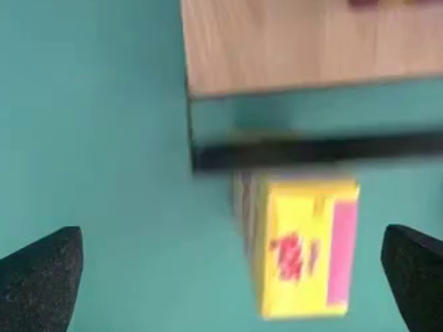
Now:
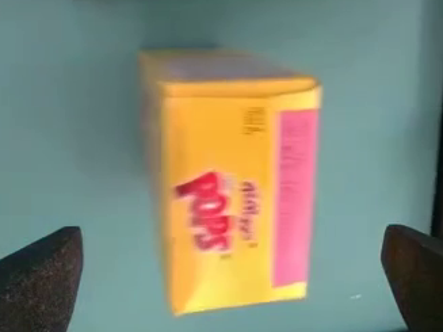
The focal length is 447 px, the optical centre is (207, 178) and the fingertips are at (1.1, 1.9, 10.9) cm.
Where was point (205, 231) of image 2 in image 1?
[287, 268]
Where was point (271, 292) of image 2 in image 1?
[325, 308]
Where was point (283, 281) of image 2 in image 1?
[333, 301]
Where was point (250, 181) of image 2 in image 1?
[315, 240]
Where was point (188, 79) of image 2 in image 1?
[281, 184]
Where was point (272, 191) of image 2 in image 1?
[328, 247]
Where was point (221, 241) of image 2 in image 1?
[296, 275]
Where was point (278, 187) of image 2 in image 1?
[331, 244]
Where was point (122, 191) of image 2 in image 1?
[215, 233]
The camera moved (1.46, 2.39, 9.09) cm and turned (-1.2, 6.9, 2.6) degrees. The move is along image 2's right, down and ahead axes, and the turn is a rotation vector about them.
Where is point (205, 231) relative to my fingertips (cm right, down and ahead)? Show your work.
Match in image 1: (287, 268)
Lens distortion: small
With the camera's turn undone = (287, 268) rotated by (1.2, -6.9, -2.6) degrees = (236, 255)
Shift in x = 236 - 205 = 31 px
Pixels from centre = 236 - 207 = 29 px
Depth = (focal length × move right - pixels from centre × move ahead) / shift = (447 × 1.46 - 29 × 9.09) / 31 = (652.62 - 263.61) / 31 = 389.01 / 31 = 12.5 cm
Right of the camera = (x - centre x) × depth / focal length = (205 - 207) × 12.5 / 447 = -0.1 cm
Down from the camera = (y - centre y) × depth / focal length = (231 - 178) × 12.5 / 447 = 1.5 cm
From the fingertips = (right, down, depth) - fingertips = (-0.1, 1.5, 12.5) - (1.1, 1.9, 10.9) = (-1.2, -0.4, 1.6) cm
Between the fingers? no
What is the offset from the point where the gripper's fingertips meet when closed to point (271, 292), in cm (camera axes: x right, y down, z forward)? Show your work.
Match in image 1: (325, 308)
Lens distortion: small
With the camera's turn undone = (325, 308) rotated by (1.2, -6.9, -2.6) degrees = (274, 291)
Shift in x = 274 - 271 = 3 px, too small to triangulate
Estimated depth ≈ 14.2 cm
Right of the camera = (x - centre x) × depth / focal length = (271 - 207) × 14.2 / 447 = 2.0 cm
Down from the camera = (y - centre y) × depth / focal length = (292 - 178) × 14.2 / 447 = 3.6 cm
From the fingertips = (right, down, depth) - fingertips = (2.0, 3.6, 14.2) - (1.1, 1.9, 10.9) = (0.9, 1.7, 3.3) cm
Between the fingers? no
